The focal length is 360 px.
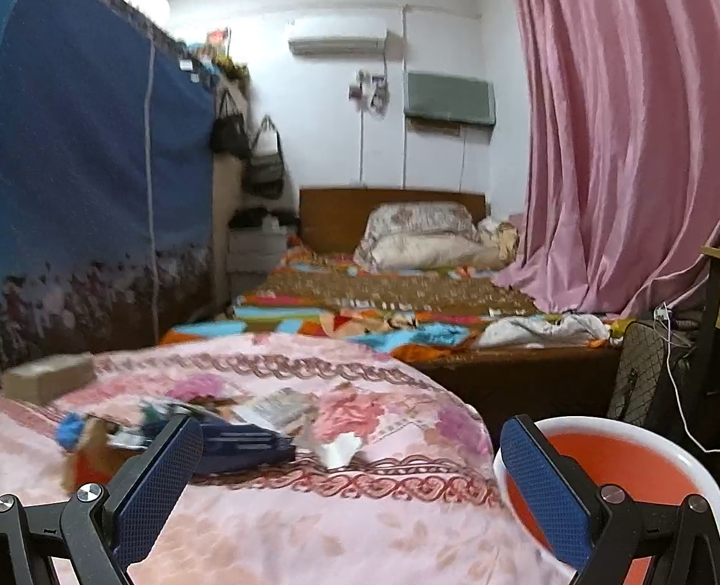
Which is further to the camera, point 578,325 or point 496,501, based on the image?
point 578,325

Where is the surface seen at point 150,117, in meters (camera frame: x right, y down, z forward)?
(-0.844, -0.734, 1.153)

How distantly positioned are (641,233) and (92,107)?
5.884 feet

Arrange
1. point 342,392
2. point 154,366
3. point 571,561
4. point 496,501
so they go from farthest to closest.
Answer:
point 154,366, point 342,392, point 496,501, point 571,561

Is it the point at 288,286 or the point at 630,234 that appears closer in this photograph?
the point at 630,234

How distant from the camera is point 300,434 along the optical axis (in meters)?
0.290

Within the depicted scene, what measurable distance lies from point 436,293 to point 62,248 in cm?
139.7

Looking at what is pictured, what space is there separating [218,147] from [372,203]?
1201 millimetres

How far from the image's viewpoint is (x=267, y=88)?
2.521 meters

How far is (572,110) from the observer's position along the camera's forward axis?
1.165 metres

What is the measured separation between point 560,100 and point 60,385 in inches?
68.76

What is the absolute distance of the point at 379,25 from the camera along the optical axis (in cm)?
229.4

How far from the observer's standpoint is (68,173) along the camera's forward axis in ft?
2.447

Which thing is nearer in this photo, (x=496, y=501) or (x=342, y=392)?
(x=496, y=501)

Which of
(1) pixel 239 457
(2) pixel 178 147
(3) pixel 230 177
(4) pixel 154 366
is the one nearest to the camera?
(1) pixel 239 457

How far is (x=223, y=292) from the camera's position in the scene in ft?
7.261

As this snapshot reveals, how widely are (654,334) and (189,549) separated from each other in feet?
3.083

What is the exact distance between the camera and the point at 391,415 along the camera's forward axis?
31.1 centimetres

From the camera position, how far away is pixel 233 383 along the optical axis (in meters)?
0.367

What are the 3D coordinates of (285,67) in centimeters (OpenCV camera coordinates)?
(-58.9, -186.7, 248.6)

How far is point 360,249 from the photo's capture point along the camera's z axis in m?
2.503

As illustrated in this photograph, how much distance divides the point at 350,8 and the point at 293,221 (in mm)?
1997

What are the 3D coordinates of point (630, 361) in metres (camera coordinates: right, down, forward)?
(0.696, 0.164, 0.710)
